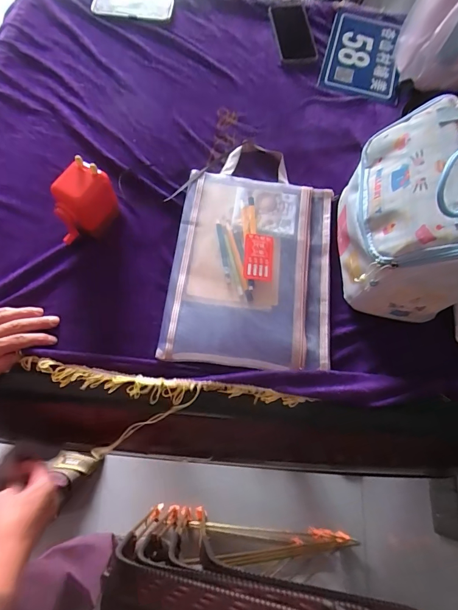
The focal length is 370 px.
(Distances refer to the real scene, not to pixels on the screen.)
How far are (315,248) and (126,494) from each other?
1.145 metres

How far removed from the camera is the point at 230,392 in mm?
505

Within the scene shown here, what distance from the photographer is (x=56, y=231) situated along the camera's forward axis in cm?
58.7

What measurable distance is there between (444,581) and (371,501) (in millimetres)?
356

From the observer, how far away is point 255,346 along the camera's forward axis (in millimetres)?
528

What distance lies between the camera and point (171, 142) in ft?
2.186

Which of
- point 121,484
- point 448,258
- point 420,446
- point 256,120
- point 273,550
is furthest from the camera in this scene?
point 121,484

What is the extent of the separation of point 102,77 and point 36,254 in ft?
1.268

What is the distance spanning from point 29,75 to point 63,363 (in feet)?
1.865

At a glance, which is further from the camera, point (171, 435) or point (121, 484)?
point (121, 484)

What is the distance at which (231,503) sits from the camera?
127.4cm

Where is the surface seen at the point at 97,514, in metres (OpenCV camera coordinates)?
(-0.442, 0.707, 1.256)

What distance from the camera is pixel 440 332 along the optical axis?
54.9 centimetres

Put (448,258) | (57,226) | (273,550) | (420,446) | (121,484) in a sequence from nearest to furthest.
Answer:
(448,258)
(420,446)
(57,226)
(273,550)
(121,484)

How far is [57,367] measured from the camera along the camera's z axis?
19.88 inches

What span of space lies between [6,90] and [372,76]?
2.266 feet

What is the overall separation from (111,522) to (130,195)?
113.2cm

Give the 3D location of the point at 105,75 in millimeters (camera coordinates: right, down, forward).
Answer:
(-238, -442, 716)

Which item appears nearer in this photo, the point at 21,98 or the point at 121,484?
the point at 21,98

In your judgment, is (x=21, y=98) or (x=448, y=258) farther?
(x=21, y=98)

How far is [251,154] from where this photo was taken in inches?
25.68

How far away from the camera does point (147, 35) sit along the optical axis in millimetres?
737

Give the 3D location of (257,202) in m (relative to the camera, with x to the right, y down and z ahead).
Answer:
(0.047, -0.166, 0.603)
